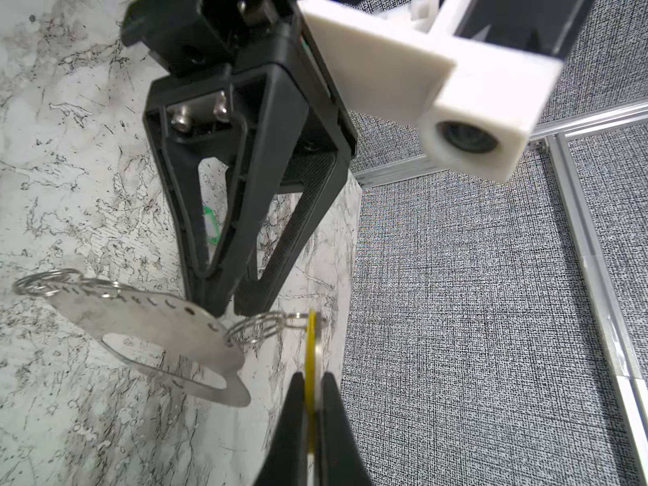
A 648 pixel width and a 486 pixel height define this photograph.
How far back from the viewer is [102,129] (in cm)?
26.7

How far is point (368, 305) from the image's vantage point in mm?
717

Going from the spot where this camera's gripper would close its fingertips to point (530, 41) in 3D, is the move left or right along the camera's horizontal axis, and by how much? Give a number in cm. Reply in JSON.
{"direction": "right", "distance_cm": 5.9}

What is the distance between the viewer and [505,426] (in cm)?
49.8

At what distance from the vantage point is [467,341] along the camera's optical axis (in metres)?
0.580

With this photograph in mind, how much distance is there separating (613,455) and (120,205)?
72.8 cm

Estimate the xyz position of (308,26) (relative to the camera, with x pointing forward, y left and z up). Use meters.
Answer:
(0.098, 0.006, 0.075)

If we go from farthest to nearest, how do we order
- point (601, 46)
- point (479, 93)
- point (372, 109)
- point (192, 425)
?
1. point (601, 46)
2. point (192, 425)
3. point (372, 109)
4. point (479, 93)

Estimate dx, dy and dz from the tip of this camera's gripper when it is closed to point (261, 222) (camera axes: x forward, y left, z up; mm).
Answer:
(1, 19, 54)

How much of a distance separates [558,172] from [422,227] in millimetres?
299

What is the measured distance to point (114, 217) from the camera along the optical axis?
0.889 feet

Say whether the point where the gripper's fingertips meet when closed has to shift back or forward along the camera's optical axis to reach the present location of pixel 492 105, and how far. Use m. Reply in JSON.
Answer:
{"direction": "back", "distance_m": 0.024}

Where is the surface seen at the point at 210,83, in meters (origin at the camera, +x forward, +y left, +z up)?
(0.092, 0.040, 0.052)

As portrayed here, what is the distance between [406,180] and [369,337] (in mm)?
451

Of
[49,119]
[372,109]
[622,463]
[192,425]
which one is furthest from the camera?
[622,463]

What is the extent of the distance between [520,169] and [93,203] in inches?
32.75

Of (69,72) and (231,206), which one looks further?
(69,72)

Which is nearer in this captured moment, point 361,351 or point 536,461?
point 536,461

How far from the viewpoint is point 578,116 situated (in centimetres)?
62.6

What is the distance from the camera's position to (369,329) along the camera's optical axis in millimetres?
689

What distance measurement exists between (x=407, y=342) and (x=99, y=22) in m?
0.707

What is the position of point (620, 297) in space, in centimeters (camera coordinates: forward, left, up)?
(48.7, -50.9, -8.6)

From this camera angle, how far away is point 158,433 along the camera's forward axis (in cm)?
28.9

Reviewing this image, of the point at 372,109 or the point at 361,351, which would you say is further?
the point at 361,351

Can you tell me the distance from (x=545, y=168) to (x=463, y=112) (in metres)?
0.755

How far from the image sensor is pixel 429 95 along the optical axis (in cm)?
9.0

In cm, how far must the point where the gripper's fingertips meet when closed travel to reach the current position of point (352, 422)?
61.1
